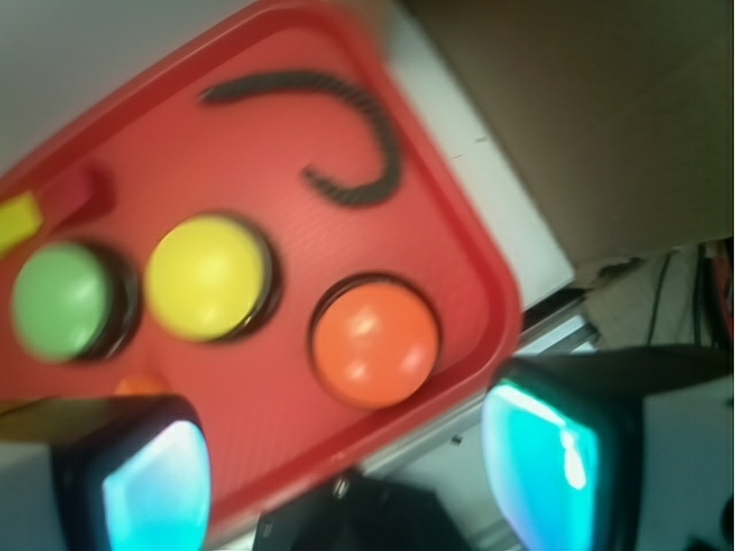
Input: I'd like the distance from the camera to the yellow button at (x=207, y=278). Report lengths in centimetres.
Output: roughly 22.7 cm
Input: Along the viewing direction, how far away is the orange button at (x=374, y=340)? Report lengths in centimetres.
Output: roughly 22.1 cm
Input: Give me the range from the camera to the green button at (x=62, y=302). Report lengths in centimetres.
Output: roughly 23.5 cm
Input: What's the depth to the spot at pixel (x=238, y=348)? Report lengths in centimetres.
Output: roughly 26.0 cm
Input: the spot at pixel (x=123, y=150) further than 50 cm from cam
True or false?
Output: false
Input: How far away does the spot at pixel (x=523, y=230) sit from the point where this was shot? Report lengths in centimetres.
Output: roughly 26.2 cm
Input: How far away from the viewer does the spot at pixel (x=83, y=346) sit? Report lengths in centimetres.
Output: roughly 23.7 cm
